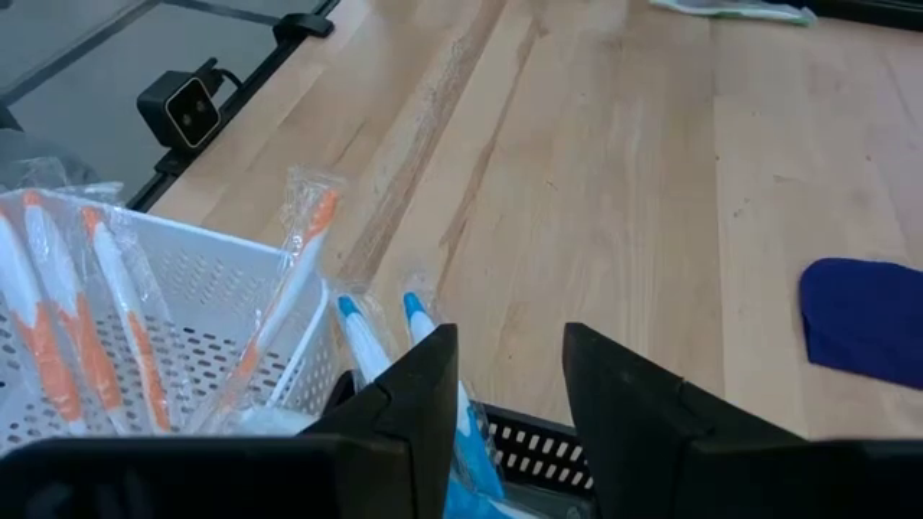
Does the end effector need a leftward or rightward shift to align with the toothbrush at 46,242? Answer: left
Looking at the image, is the white basket at 212,267 situated on the gripper's left or right? Answer: left
How deep is the toothbrush at 46,242 relative to the fingertips, in the gripper's pointing direction, in m? Answer: approximately 0.12 m
What is the projected distance from the fingertips to the white basket at 212,267 along the approach direction, in m? Answer: approximately 0.13 m
